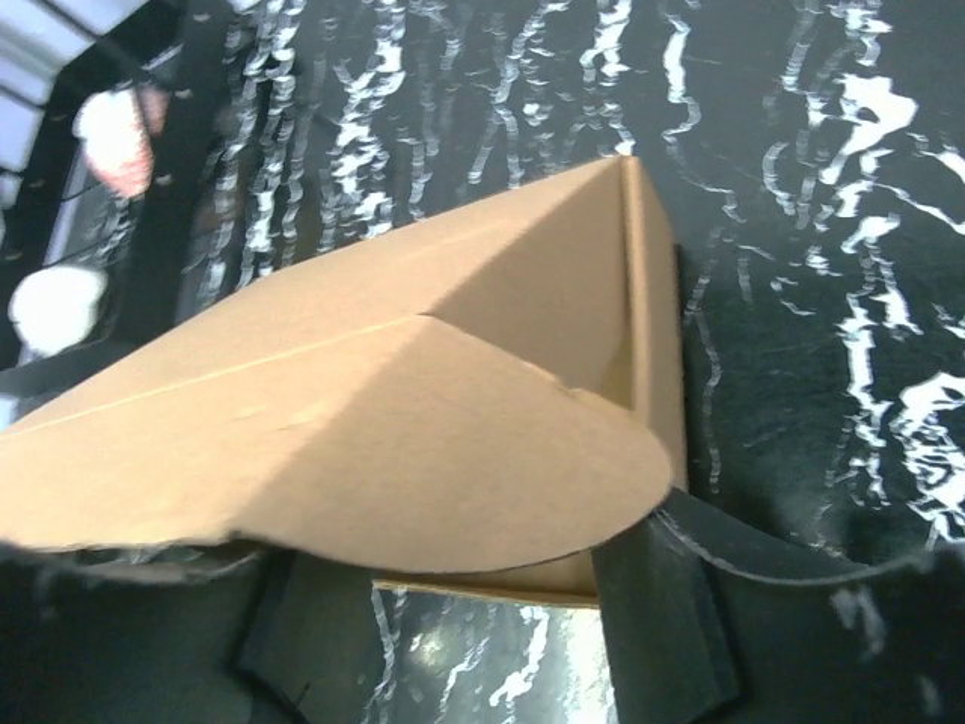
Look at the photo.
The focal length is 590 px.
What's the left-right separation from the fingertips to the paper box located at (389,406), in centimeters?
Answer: Left 1.6cm.
